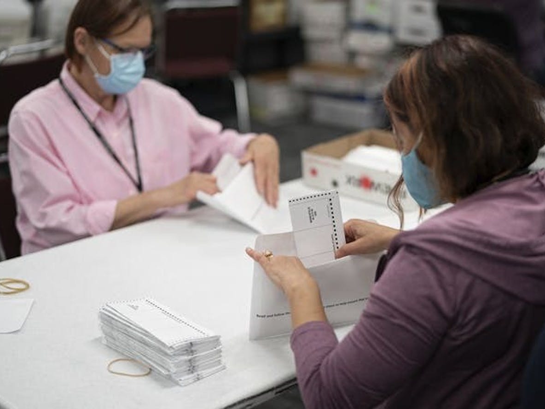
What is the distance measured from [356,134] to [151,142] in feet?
2.00

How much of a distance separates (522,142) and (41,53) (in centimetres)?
275

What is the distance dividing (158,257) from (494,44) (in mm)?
919

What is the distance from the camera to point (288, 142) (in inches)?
201

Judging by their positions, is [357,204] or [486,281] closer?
[486,281]

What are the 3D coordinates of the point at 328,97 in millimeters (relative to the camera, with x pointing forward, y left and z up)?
(5470, -352, 665)

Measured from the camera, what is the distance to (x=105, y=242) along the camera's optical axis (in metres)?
2.02

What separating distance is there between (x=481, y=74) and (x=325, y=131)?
4.15m

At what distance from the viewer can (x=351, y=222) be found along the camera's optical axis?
1.68m

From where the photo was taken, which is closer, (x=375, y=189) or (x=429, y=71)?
(x=429, y=71)

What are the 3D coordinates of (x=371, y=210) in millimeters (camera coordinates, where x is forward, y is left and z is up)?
(2213, -251, -16)

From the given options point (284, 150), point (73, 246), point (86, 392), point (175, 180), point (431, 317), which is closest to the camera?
point (431, 317)

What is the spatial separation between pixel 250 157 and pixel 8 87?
132 centimetres

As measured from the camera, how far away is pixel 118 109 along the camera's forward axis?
2.30 metres

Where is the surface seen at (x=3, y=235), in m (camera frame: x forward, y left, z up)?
(2.25, 0.69, -0.08)

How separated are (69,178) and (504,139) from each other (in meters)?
1.24

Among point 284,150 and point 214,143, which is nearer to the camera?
point 214,143

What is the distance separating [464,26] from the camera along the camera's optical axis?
12.3ft

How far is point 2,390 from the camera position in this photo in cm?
140

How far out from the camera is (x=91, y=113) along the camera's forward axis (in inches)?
88.0

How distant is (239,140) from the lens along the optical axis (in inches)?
95.7

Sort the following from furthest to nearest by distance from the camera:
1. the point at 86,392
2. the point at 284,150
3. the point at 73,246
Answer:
1. the point at 284,150
2. the point at 73,246
3. the point at 86,392

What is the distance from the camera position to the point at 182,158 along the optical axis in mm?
2422
